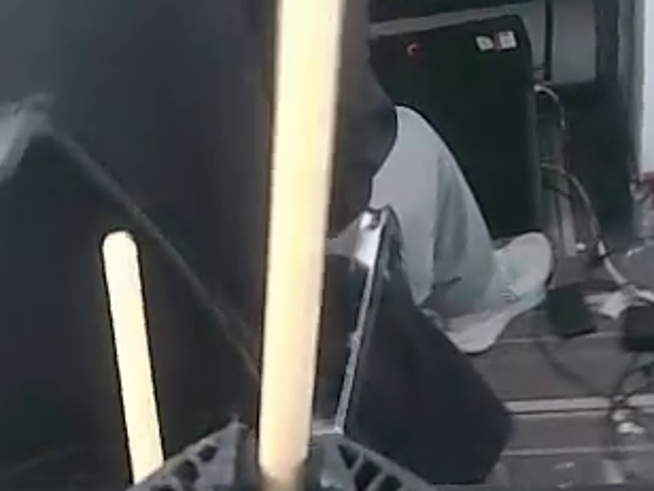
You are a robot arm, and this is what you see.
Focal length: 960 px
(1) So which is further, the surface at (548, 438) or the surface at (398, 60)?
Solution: the surface at (398, 60)
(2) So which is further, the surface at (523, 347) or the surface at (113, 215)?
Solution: the surface at (523, 347)
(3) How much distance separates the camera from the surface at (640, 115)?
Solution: 1066mm
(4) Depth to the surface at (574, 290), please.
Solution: 983mm
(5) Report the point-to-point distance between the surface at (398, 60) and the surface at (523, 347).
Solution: 333mm
